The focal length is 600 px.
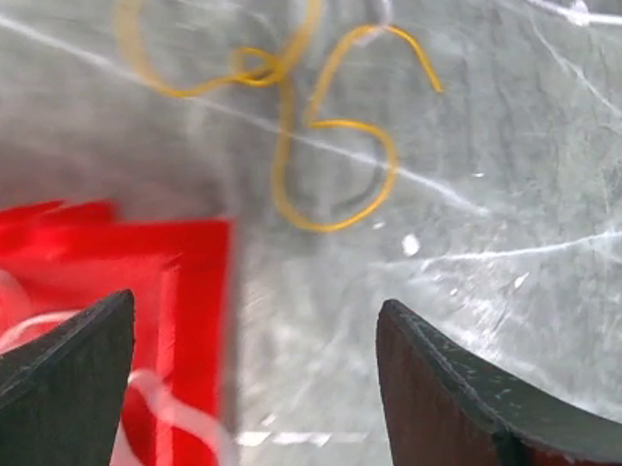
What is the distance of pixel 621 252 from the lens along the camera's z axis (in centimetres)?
24.4

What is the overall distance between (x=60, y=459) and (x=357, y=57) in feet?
0.60

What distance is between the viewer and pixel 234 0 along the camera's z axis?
0.23 m

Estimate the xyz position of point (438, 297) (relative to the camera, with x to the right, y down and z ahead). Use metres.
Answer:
(0.052, 0.026, 0.249)

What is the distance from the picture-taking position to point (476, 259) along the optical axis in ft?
0.81

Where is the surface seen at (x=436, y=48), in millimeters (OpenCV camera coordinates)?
(48, -70, 233)

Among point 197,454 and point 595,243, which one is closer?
point 197,454

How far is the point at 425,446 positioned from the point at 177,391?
0.12 meters

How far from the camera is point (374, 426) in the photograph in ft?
0.85

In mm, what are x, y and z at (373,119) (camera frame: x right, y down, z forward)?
(24, -44, 238)

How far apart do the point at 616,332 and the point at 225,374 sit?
162 millimetres

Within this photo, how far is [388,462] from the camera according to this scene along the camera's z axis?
0.26 m

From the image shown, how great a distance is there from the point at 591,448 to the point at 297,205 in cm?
18.7

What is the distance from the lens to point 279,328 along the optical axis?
0.25m

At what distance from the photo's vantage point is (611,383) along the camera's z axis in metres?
0.25

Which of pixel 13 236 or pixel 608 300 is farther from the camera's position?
pixel 608 300

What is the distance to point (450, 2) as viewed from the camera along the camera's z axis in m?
0.23

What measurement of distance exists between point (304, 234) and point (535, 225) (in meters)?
0.09

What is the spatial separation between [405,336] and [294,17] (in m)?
0.15

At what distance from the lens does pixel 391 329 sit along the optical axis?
13.3 centimetres

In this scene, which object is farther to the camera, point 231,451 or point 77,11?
point 231,451

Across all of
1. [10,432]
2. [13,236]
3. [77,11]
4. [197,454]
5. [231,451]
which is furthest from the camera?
[231,451]

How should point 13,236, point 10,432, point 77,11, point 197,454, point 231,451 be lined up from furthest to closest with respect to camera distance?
point 231,451 → point 77,11 → point 197,454 → point 13,236 → point 10,432
